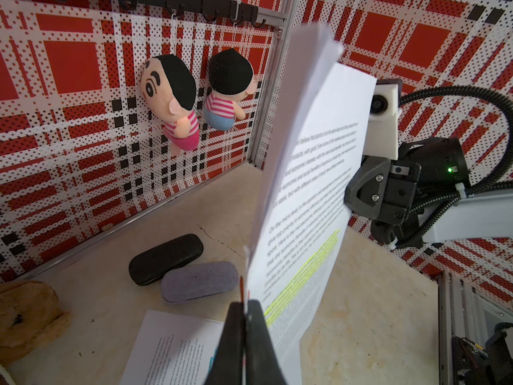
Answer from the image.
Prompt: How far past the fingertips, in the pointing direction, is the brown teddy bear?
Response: The brown teddy bear: 13.3 cm.

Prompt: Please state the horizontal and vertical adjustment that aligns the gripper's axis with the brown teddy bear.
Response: 32.3 cm left and 20.0 cm down in the gripper frame.

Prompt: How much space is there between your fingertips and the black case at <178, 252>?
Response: About 42.7 cm.

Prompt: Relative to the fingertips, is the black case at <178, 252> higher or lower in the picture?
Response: In the picture, the black case at <178, 252> appears higher than the fingertips.

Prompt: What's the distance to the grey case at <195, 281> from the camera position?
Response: It's 44.2 cm away.

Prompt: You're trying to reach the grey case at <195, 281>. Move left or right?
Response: Left for the grey case at <195, 281>.

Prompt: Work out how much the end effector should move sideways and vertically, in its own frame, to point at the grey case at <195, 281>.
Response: The alignment correction needed for the grey case at <195, 281> in the gripper frame is 9.6 cm left and 26.7 cm down.

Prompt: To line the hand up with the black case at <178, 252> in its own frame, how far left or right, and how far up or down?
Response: In the gripper frame, pointing the fingers straight at the black case at <178, 252> calls for a shift of 14.5 cm left and 24.9 cm down.

